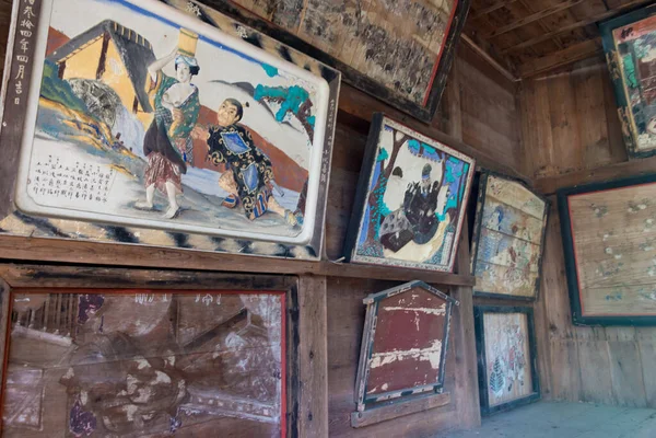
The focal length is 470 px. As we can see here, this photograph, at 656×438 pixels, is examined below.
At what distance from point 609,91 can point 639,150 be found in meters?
0.67

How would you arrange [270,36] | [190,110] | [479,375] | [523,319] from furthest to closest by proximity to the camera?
[523,319], [479,375], [270,36], [190,110]

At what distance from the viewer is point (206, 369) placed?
1767 mm

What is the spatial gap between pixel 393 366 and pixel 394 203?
2.82 ft

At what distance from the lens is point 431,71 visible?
9.46ft

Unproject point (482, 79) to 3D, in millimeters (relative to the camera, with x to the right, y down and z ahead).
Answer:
(1270, -1145, 3898)

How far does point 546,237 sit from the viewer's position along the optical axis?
416 centimetres

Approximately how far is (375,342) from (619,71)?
2765mm

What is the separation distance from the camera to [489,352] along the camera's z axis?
132 inches

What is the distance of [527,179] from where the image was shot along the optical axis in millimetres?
4160

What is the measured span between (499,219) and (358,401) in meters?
1.85

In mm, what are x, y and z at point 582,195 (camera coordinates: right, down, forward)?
(2111, -195, 3943)

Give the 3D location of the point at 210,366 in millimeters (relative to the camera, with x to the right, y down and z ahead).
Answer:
(-441, 552, 1782)

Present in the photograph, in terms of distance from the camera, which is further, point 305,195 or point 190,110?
point 305,195

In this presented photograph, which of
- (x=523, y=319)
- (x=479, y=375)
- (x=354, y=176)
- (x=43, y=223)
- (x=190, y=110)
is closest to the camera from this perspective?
(x=43, y=223)

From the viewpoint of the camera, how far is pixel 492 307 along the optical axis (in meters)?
3.46

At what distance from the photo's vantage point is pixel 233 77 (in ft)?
5.96

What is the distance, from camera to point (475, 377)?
306 cm

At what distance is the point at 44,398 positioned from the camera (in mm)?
1389

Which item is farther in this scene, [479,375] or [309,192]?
[479,375]

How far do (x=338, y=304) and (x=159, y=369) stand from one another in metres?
0.99

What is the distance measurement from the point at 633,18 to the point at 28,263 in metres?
3.89

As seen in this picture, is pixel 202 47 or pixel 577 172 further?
pixel 577 172
